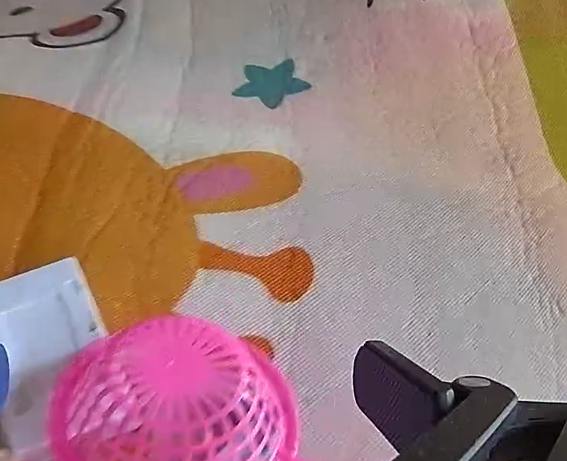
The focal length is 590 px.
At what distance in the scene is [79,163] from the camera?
0.298m

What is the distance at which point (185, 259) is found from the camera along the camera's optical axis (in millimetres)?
262

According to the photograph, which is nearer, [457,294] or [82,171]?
[457,294]

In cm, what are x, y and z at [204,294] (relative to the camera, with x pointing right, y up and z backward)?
(-3.3, -2.7, -25.1)

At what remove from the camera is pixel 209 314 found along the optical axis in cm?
24.5

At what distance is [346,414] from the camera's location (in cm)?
22.1

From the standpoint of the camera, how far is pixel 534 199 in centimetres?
29.2

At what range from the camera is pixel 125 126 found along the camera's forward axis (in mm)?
324

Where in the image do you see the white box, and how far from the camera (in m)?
(34, 314), 0.216 m

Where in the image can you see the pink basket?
(172, 431)

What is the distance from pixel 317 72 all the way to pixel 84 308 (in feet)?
0.690

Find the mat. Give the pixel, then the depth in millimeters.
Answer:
(331,160), 313 millimeters

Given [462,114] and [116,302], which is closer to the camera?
[116,302]

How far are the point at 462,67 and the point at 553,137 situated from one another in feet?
0.215

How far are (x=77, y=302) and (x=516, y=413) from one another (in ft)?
0.588

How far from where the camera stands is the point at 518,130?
0.306 meters

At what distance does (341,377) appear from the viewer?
0.231 metres

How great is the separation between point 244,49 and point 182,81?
0.155ft

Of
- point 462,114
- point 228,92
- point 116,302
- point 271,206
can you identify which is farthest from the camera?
point 228,92

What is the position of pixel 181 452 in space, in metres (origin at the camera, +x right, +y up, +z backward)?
(-0.023, -0.054, -0.137)
